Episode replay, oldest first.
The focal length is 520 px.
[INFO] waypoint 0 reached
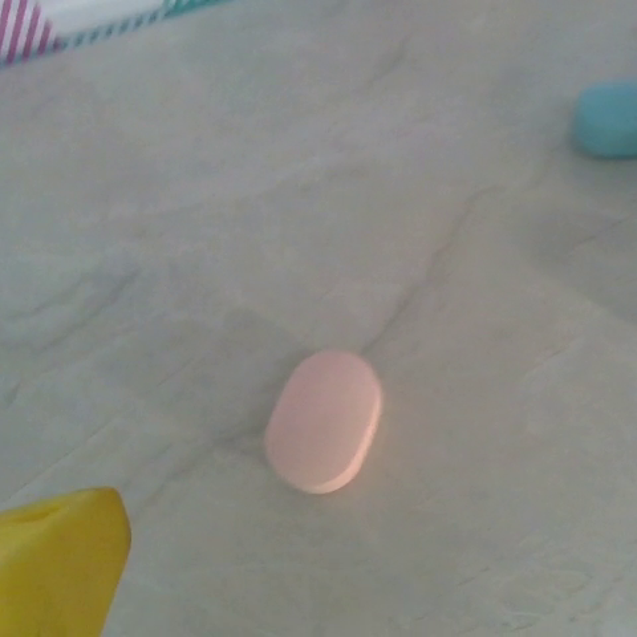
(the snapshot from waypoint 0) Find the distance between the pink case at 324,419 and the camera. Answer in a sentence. The scene depth at the pink case at 324,419 is 21.2 cm.
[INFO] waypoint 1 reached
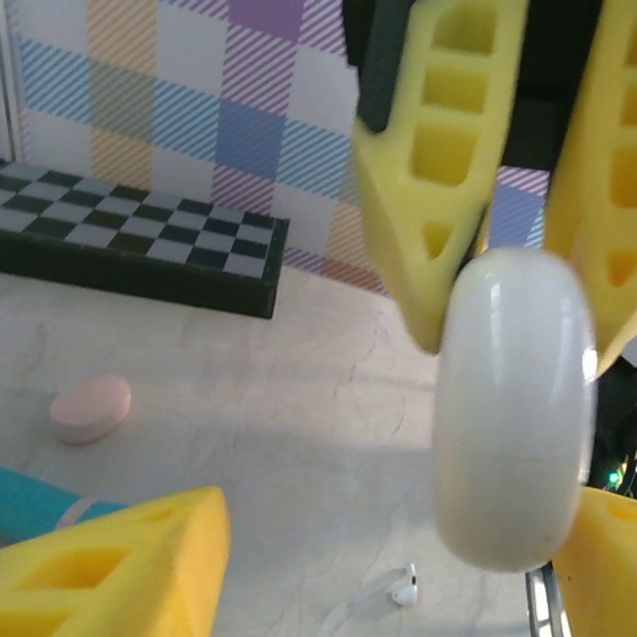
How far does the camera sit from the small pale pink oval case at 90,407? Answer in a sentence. The small pale pink oval case at 90,407 appears at a camera distance of 38.5 cm.
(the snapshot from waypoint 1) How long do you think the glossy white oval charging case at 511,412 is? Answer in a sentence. The actual length of the glossy white oval charging case at 511,412 is close to 4.4 cm.
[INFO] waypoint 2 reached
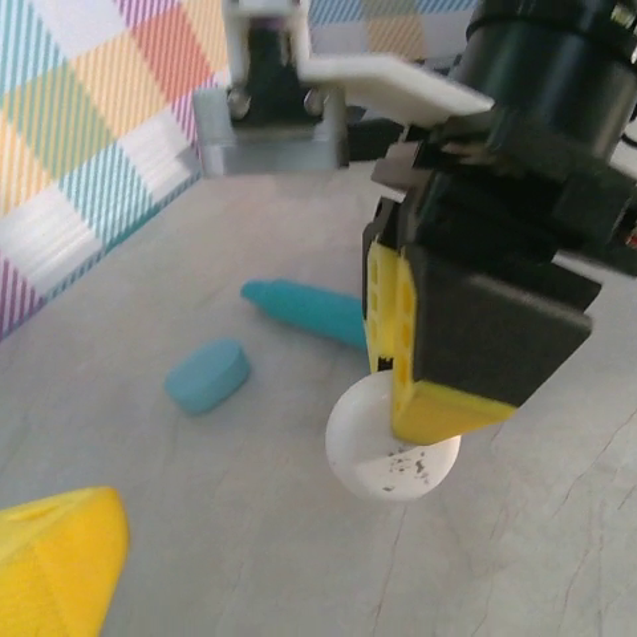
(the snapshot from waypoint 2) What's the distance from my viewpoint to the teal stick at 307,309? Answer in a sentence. The scene depth at the teal stick at 307,309 is 38.1 cm.
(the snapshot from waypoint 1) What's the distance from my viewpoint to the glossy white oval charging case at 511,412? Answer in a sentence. The range from the camera to the glossy white oval charging case at 511,412 is 6.2 cm.
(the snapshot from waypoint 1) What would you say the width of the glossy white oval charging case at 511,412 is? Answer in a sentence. The width across the glossy white oval charging case at 511,412 works out to 2.0 cm.
